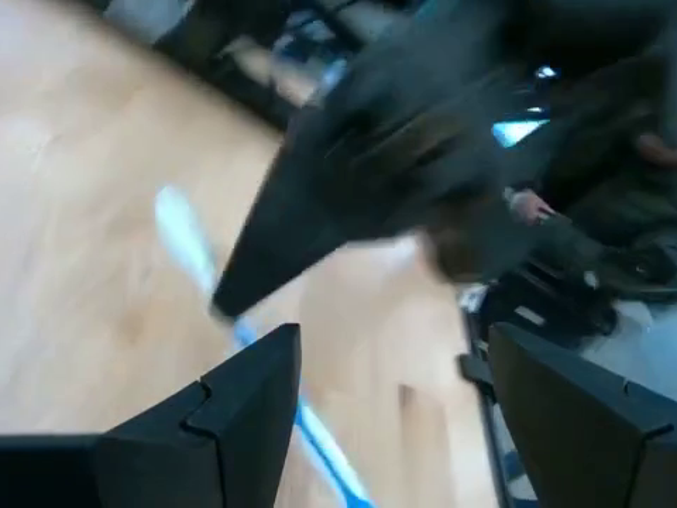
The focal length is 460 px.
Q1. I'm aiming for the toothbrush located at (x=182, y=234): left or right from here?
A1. left

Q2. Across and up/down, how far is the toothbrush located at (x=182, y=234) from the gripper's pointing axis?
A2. Shift 13.5 cm to the left and 4.3 cm down.

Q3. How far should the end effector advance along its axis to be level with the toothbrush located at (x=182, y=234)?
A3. 22.6 cm in the pointing direction.

